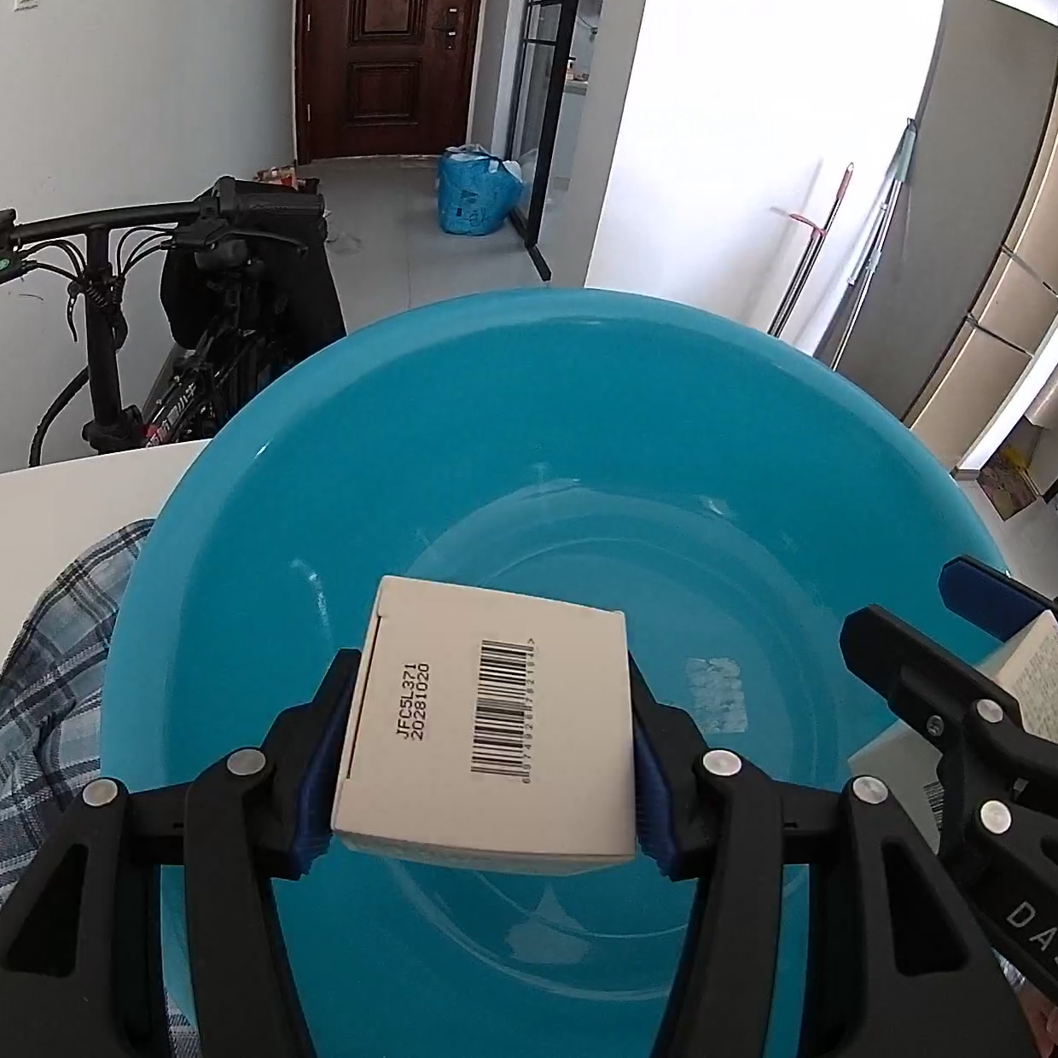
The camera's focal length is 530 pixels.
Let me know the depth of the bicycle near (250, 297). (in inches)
Around 36.2 inches.
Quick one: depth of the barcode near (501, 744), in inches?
Approximately 3.4 inches.
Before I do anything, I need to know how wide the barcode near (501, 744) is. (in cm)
About 1.1 centimetres, judging by the image.
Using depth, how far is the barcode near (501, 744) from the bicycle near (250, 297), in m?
Roughly 1.082 metres in a straight line.
